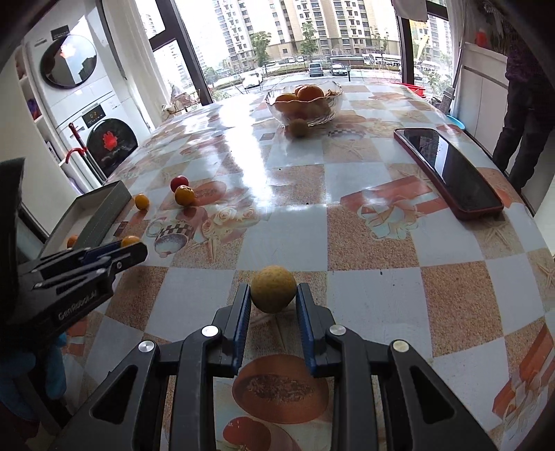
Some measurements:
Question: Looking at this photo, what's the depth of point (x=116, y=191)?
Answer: 26cm

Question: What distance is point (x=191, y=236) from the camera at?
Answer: 19cm

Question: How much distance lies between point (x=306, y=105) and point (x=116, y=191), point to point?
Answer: 30cm

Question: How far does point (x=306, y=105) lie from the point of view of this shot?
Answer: 25cm

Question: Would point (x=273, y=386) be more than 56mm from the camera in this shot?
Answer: yes

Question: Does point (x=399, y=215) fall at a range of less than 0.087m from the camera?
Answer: no

